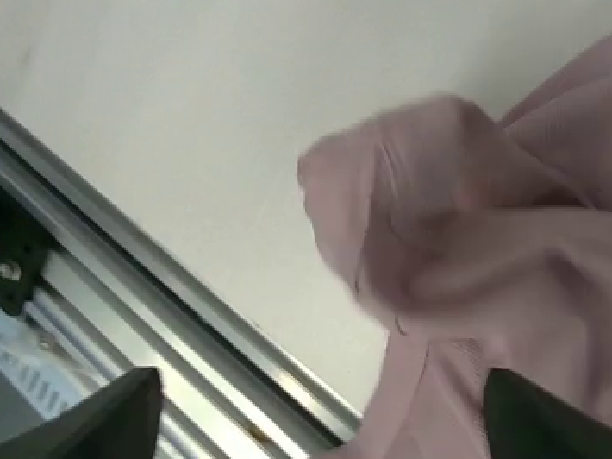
(1) Along the viewing direction, how far away is the spot at 557,81?
Solution: 286 millimeters
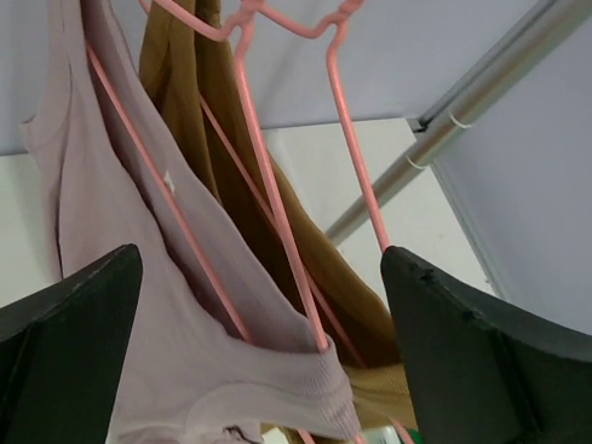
(2) Along the viewing direction, how far away is the spot at 536,157?
Solution: 719 millimeters
